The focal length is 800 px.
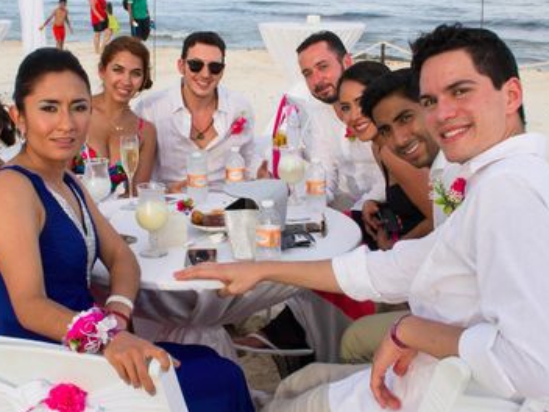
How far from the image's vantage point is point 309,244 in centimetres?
305

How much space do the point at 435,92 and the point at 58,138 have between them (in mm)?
1222

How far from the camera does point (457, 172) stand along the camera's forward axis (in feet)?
9.77

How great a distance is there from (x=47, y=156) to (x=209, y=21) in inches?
1517

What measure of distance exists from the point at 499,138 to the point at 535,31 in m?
31.3

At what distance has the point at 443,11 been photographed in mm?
40081

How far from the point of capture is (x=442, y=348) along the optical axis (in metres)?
2.06

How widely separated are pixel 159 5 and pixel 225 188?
171 ft

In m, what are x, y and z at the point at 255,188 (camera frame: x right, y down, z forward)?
(-0.08, -0.07, 3.24)

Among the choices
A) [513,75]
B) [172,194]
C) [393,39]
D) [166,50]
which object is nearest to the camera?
[513,75]

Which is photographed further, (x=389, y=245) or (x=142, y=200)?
(x=389, y=245)

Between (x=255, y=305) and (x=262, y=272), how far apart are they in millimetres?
1067

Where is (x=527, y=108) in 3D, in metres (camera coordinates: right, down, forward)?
(3.92, -1.52, 12.52)

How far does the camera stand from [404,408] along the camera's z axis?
7.18ft

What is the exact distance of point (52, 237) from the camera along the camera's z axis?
8.01ft

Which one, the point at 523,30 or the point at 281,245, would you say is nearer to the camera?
the point at 281,245

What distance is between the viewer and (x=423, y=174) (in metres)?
3.70

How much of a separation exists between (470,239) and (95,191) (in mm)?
1977

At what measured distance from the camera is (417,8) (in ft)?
139

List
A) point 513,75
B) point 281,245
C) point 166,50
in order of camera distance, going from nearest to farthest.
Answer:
point 513,75 < point 281,245 < point 166,50

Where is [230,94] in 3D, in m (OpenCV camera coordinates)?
(-0.27, -0.69, 4.89)

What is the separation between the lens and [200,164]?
3.66 meters

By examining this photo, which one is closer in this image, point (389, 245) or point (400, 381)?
point (400, 381)
